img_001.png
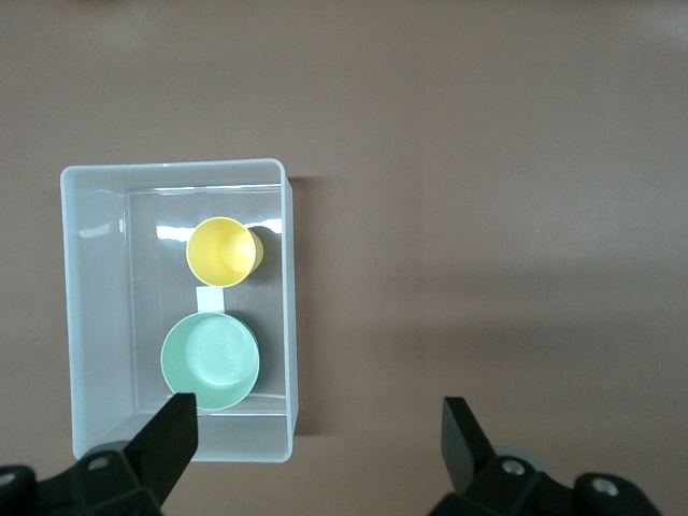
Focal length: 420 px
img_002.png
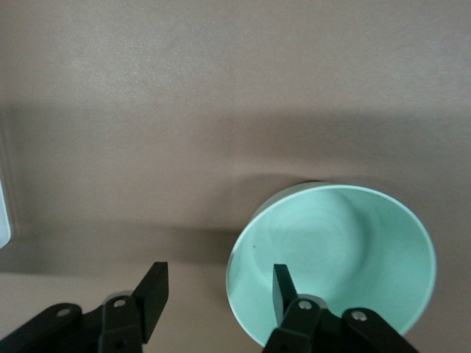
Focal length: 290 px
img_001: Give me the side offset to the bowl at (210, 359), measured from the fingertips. Left 168 millimetres.
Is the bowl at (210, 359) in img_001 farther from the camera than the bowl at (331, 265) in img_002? Yes.
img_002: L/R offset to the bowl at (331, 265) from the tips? Right 80 millimetres.
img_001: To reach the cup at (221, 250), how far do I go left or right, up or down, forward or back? Left 149 millimetres, up 45 millimetres, forward 368 millimetres.
